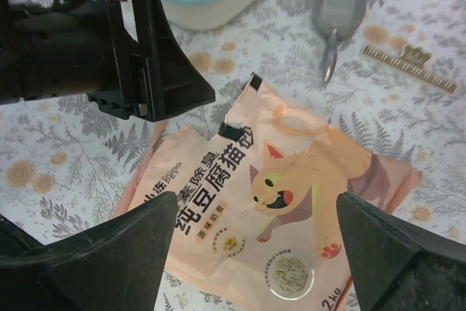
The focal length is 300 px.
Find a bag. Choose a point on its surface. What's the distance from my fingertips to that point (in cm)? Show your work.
Where the fingertips would meet: at (256, 198), depth: about 14.9 cm
Bag: at (256, 252), depth: about 32.4 cm
Forward = object depth - fingertip depth = 32.4 - 14.9 = 17.5 cm
Right of the fingertips: about -0.1 cm
Down from the fingertips: about 8.1 cm
Total distance = sqrt(forward^2 + right^2 + down^2) = sqrt(17.5^2 + (-0.1)^2 + 8.1^2) = 19.3 cm
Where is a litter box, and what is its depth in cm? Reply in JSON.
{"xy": [198, 11], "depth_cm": 45.5}
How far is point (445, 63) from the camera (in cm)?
45.8
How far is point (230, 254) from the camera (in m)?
0.329
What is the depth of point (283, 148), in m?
0.371
